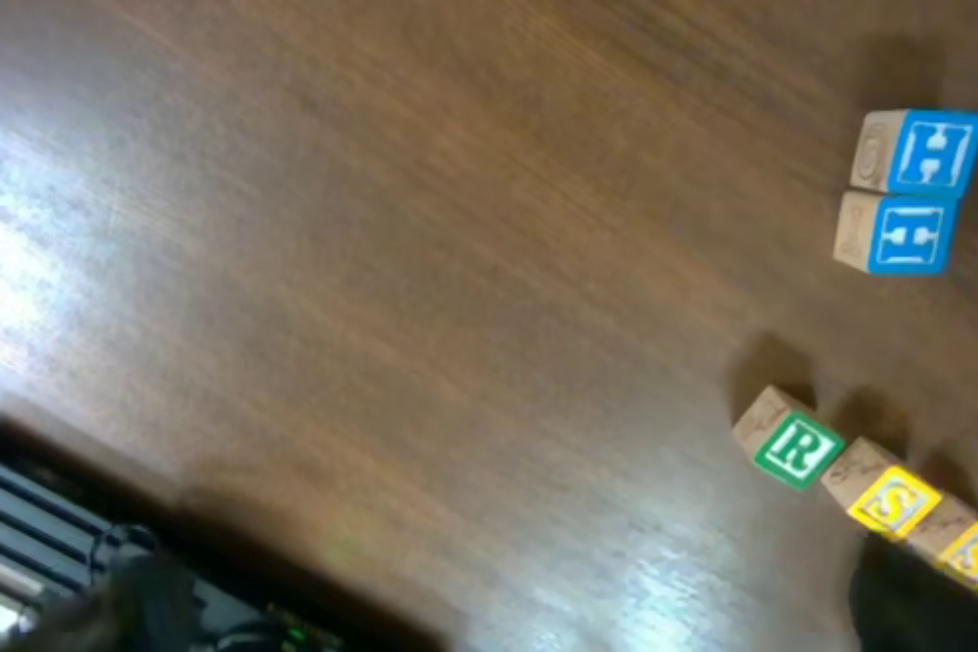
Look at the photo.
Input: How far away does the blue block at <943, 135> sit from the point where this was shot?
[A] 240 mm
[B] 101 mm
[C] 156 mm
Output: A
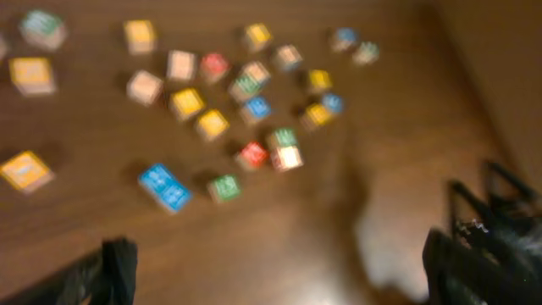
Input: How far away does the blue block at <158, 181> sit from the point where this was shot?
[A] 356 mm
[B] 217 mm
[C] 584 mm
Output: A
